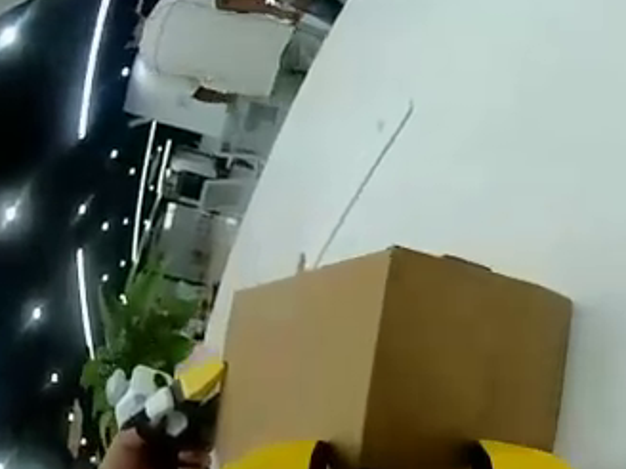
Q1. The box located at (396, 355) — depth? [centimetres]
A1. 10.1 centimetres

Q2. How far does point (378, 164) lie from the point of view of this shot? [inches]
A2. 14.6 inches

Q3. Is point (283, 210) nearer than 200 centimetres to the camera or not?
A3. yes

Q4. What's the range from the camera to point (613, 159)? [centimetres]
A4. 13.5 centimetres

